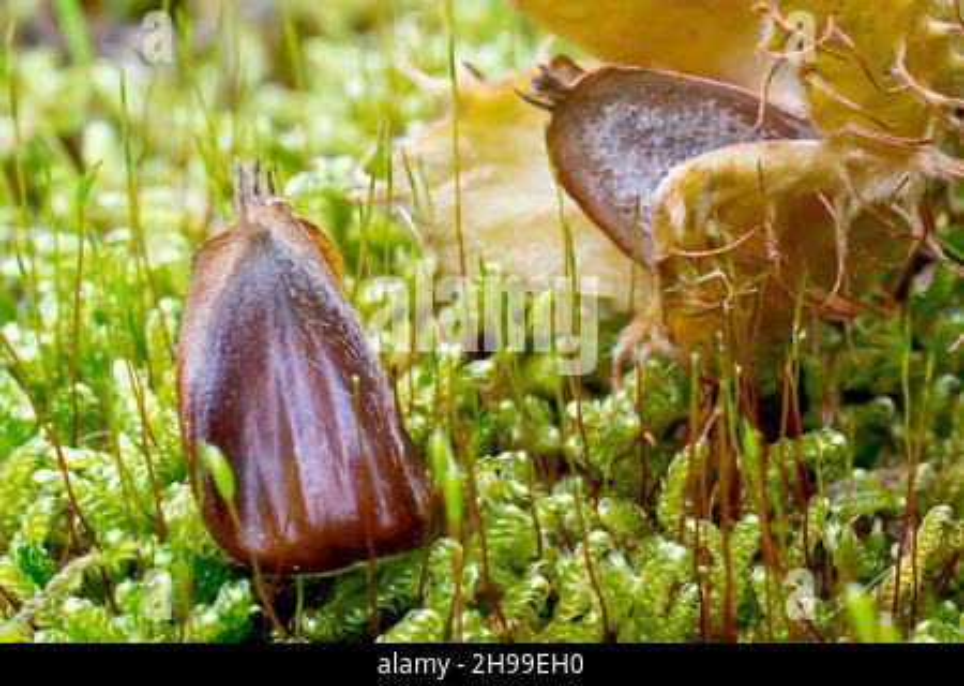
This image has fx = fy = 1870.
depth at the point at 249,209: 7.1 centimeters.
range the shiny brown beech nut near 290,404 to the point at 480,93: 2.4 centimeters.
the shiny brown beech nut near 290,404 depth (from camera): 6.9 centimeters.
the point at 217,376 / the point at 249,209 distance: 0.7 centimeters.
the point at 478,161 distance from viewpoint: 8.7 centimeters.
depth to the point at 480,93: 8.7 centimeters.
